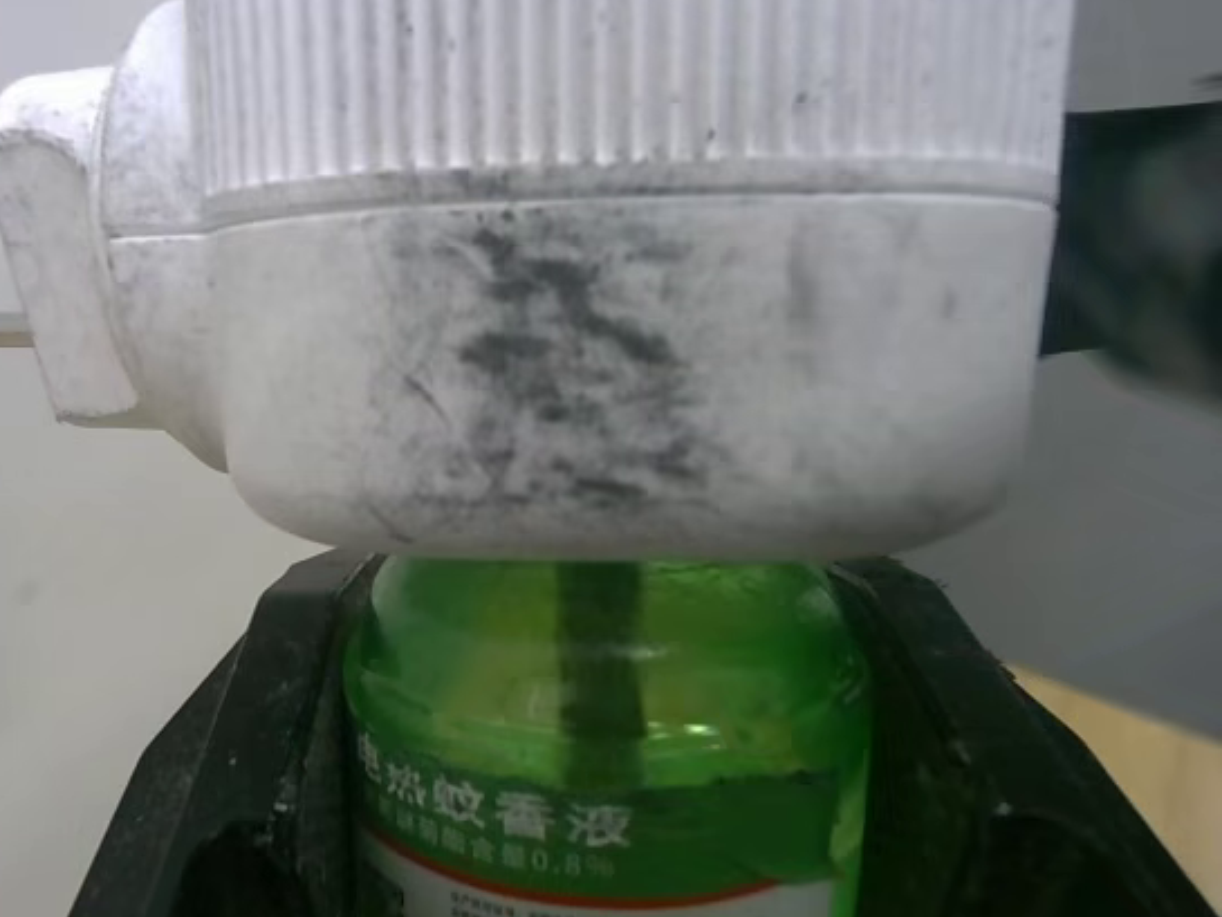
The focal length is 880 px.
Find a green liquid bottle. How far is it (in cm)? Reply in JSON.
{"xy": [611, 779], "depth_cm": 5.8}
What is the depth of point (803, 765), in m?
0.061
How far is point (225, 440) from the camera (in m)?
0.058
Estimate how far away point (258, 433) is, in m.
0.055
